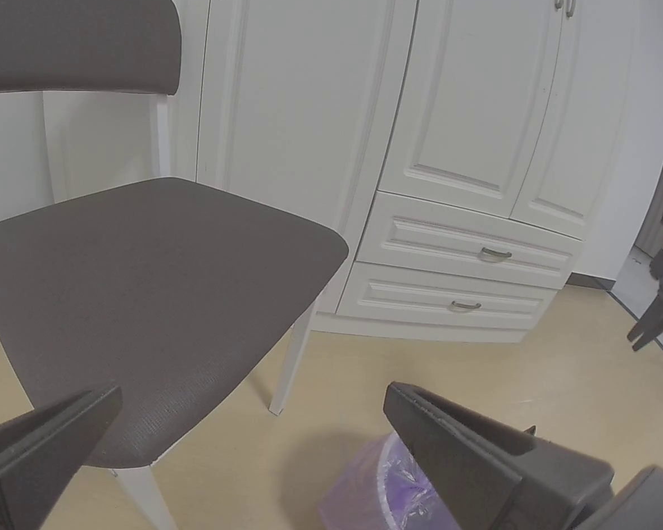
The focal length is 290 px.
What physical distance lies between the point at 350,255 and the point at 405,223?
152 mm

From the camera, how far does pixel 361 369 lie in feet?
2.617

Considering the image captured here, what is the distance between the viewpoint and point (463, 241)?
2.490 feet

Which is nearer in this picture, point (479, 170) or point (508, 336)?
point (479, 170)

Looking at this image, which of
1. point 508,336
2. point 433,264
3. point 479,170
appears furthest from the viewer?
point 508,336

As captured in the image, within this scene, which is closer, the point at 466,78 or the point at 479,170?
the point at 466,78

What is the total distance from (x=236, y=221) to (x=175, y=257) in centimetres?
11.9

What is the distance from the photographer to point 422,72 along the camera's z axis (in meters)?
0.534

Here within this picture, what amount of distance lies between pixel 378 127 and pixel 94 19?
54.3 centimetres

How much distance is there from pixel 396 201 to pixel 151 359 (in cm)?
61.4

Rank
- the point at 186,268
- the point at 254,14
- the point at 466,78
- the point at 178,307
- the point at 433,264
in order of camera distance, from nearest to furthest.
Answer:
the point at 178,307, the point at 186,268, the point at 254,14, the point at 466,78, the point at 433,264

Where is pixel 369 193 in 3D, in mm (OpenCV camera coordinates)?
(88, -157, 655)

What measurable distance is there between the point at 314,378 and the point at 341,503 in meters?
0.369

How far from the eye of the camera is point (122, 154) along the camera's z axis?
19.47 inches

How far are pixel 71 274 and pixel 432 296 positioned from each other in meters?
0.847

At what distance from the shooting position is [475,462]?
0.195 feet

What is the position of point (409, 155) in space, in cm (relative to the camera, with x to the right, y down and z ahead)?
(17.9, -23.4, 62.4)

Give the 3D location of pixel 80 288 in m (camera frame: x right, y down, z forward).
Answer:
(-0.200, 0.023, 0.179)

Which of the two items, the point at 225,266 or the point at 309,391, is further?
the point at 309,391

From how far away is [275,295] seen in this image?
0.256m

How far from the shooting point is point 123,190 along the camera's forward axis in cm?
36.5

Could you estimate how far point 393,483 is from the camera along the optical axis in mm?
377

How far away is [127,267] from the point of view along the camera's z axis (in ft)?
0.726
